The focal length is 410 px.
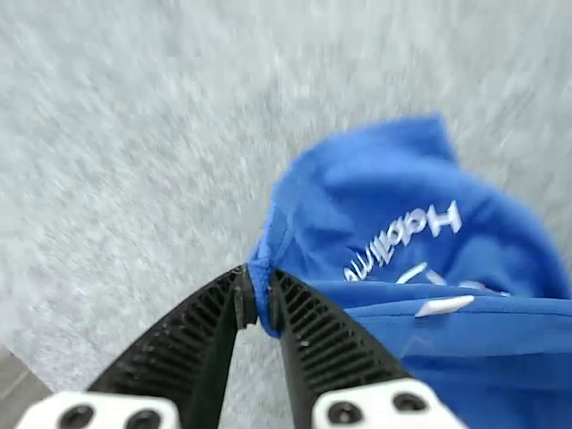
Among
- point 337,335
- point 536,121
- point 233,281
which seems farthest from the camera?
point 536,121

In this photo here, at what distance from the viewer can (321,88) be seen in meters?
0.295

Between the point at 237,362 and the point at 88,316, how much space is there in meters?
0.114

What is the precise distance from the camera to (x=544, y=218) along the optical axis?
0.935ft

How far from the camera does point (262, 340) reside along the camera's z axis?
0.291 meters

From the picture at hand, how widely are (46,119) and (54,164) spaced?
0.035 m

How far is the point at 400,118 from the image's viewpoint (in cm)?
29.2

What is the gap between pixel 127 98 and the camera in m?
0.301

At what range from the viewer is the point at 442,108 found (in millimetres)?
290

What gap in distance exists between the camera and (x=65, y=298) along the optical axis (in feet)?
0.986

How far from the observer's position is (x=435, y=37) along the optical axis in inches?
11.49

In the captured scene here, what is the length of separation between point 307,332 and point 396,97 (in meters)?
0.236

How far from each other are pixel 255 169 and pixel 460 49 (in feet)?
0.556

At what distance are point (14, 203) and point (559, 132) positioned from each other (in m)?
0.396

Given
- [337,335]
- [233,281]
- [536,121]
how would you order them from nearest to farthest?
[337,335]
[233,281]
[536,121]

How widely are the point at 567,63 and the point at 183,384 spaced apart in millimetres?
334

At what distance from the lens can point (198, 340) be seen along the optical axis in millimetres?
98

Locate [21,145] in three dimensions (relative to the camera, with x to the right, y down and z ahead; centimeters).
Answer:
(-19.0, -4.9, 30.5)

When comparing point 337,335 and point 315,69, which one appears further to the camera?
point 315,69

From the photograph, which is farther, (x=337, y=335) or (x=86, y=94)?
(x=86, y=94)

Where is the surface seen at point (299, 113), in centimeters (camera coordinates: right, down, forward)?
(1.8, -7.0, 29.6)

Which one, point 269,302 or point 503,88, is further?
point 503,88

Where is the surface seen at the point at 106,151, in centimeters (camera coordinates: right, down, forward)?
(-12.4, -4.3, 30.1)
